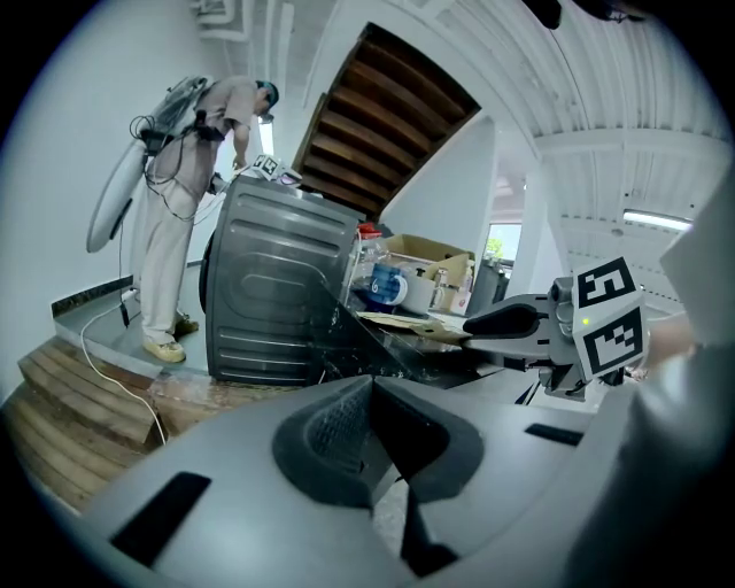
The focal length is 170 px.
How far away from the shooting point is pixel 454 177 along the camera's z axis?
4.736 ft

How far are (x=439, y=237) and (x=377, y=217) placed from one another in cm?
128.0

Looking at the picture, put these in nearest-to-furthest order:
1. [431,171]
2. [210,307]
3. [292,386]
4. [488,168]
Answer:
[210,307]
[292,386]
[488,168]
[431,171]

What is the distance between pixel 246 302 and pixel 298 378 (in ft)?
1.373

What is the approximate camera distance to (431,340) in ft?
0.760

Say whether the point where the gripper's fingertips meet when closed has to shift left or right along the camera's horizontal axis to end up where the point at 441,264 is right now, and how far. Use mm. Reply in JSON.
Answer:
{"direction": "right", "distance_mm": 310}

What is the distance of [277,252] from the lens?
22.64 inches

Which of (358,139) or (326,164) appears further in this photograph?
(326,164)

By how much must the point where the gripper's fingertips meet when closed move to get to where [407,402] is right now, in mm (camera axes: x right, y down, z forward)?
(11, 2, -33)

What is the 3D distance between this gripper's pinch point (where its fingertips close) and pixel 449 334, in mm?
139

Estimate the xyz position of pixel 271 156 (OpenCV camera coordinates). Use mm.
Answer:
(-329, -453, 450)

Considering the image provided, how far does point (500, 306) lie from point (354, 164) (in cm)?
216.7

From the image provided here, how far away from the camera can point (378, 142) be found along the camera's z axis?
1503mm

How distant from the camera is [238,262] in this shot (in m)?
0.522

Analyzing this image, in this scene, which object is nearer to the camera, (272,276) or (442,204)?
(272,276)

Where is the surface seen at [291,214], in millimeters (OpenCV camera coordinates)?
(-283, -278, 563)

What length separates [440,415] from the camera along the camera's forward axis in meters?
0.061

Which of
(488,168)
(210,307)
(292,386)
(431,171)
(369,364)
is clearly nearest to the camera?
(369,364)

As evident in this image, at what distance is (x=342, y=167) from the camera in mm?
1815

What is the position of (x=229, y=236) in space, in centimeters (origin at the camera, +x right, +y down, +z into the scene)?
(-48.4, -19.1, 48.7)

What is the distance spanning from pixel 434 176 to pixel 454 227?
0.776 meters

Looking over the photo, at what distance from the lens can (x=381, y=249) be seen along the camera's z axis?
870 mm

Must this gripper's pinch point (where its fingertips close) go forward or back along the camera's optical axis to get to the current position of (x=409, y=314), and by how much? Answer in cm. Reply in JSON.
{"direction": "forward", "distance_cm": 29.7}

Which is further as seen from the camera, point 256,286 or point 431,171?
point 431,171

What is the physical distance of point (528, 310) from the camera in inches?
6.37

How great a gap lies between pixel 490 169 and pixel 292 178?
1556 millimetres

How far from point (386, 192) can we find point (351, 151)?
71.7cm
